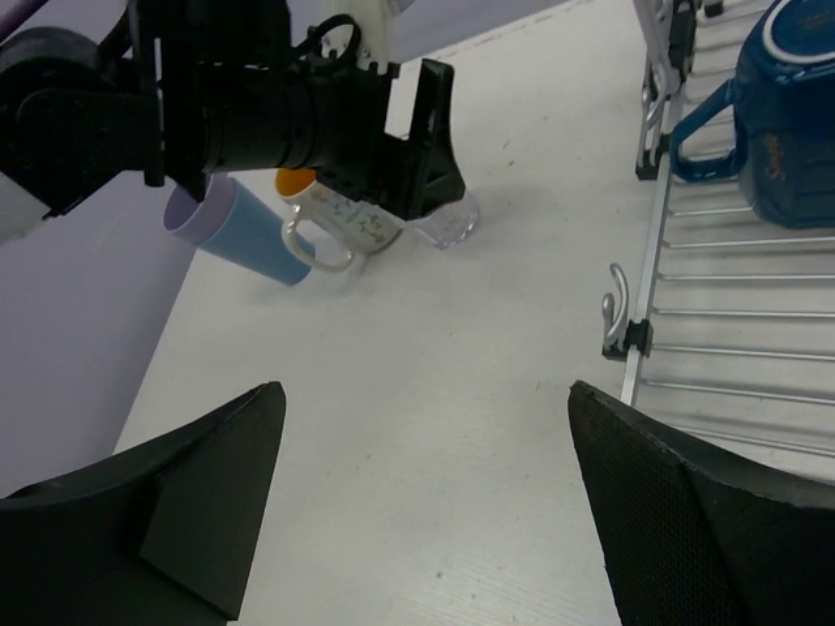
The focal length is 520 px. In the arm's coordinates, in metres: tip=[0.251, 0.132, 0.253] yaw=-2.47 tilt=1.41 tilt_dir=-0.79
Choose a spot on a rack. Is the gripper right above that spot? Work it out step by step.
Rack: pixel (732, 309)
Going straight down, the gripper lands at: (643, 499)
Offset right in the image ≈ 0.079 m
Offset up in the image ≈ 0.112 m
Image right, in the arm's axes = (cos(yaw), sin(yaw)) = (cos(-2.47), sin(-2.47)) = (-0.783, -0.622)
Image up, in the arm's axes = (-sin(yaw), cos(yaw)) = (0.622, -0.783)
Move = offset right × image right + offset up × image up = 0.079 × (-0.783, -0.622) + 0.112 × (0.622, -0.783) = (0.008, -0.137) m
New position = tip + move = (0.251, 0.132) + (0.008, -0.137) = (0.259, -0.005) m
Length of the move = √(0.008² + (-0.137)²) = 0.137 m
Lined up (within 0.02 m)? 0.137 ≥ 0.02, so no
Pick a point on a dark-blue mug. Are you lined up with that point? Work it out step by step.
Dark-blue mug: pixel (780, 90)
Going straight down, the gripper lands at: (643, 499)
Offset right in the image ≈ 0.123 m
Offset up in the image ≈ 0.141 m
Image right, in the arm's axes = (cos(yaw), sin(yaw)) = (cos(-2.47), sin(-2.47)) = (-0.783, -0.622)
Image up, in the arm's axes = (-sin(yaw), cos(yaw)) = (0.622, -0.783)
Move = offset right × image right + offset up × image up = 0.123 × (-0.783, -0.622) + 0.141 × (0.622, -0.783) = (-0.009, -0.187) m
New position = tip + move = (0.251, 0.132) + (-0.009, -0.187) = (0.242, -0.055) m
Length of the move = √((-0.009)² + (-0.187)²) = 0.187 m
Lined up (within 0.02 m)? 0.187 ≥ 0.02, so no
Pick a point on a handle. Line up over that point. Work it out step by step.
Handle: pixel (726, 166)
Going straight down, the gripper lands at: (643, 499)
Offset right in the image ≈ 0.100 m
Offset up in the image ≈ 0.174 m
Image right, in the arm's axes = (cos(yaw), sin(yaw)) = (cos(-2.47), sin(-2.47)) = (-0.783, -0.622)
Image up, in the arm's axes = (-sin(yaw), cos(yaw)) = (0.622, -0.783)
Move = offset right × image right + offset up × image up = 0.100 × (-0.783, -0.622) + 0.174 × (0.622, -0.783) = (0.030, -0.198) m
New position = tip + move = (0.251, 0.132) + (0.030, -0.198) = (0.281, -0.066) m
Length of the move = √(0.030² + (-0.198)²) = 0.200 m
Lined up before the move (within 0.02 m)? 0.200 ≥ 0.02, so no
